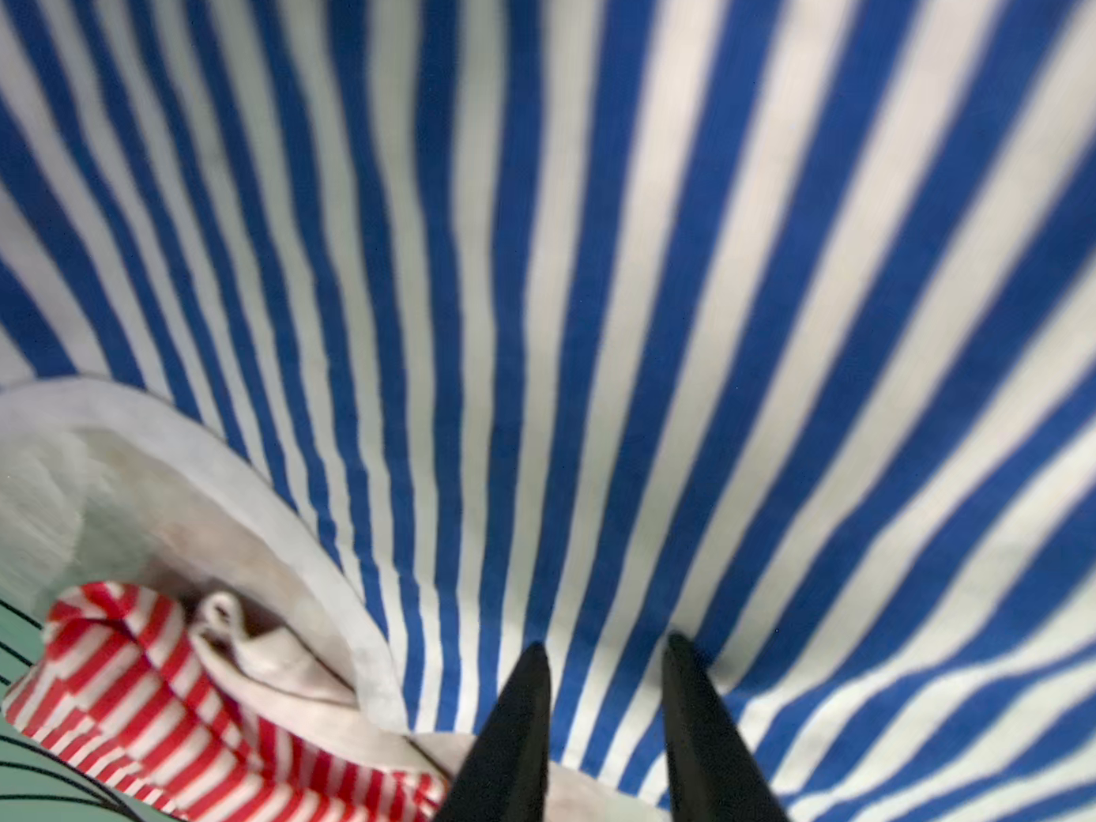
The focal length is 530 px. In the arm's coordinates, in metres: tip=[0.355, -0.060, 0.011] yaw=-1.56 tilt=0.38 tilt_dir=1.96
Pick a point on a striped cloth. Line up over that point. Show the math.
Striped cloth: at (747, 262)
Going straight down, the gripper lands at: (615, 633)
Gap right in the picture ≈ 0.013 m
Gap up in the picture ≈ 0.072 m
Picture right, in the arm's axes = (cos(yaw), sin(yaw)) = (cos(-1.56), sin(-1.56)) = (0.011, -1.000)
Picture up, in the arm's axes = (-sin(yaw), cos(yaw)) = (1.000, 0.011)
Move = gap right × picture right + gap up × picture up = 0.013 × (0.011, -1.000) + 0.072 × (1.000, 0.011) = (0.072, -0.012) m
New position = tip + move = (0.355, -0.060) + (0.072, -0.012) = (0.427, -0.072) m
Distance to move = √(0.072² + (-0.012)²) = 0.073 m
Already lined up (within 0.02 m)? 0.073 ≥ 0.02, so no
